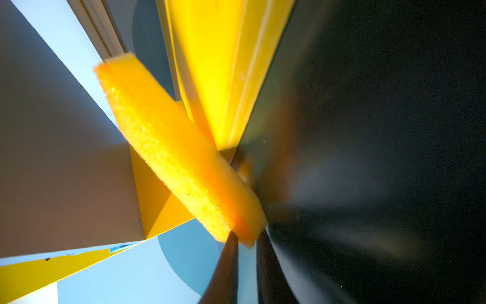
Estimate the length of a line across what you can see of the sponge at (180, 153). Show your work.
Actual size: about 10.8 cm
Opposite edges: (102, 62), (254, 241)
Apparent size = sqrt((254 - 102)^2 + (241 - 62)^2) = 235 px
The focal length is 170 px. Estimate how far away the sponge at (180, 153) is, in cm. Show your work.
Depth = focal length * actual size / apparent size = 170 * 10.8 / 235 = 7.8 cm
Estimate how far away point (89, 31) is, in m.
0.190
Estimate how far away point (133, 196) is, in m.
0.317
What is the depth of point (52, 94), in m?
0.168
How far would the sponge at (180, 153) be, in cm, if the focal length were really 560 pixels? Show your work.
Depth = focal length * actual size / apparent size = 560 * 10.8 / 235 = 25.7 cm
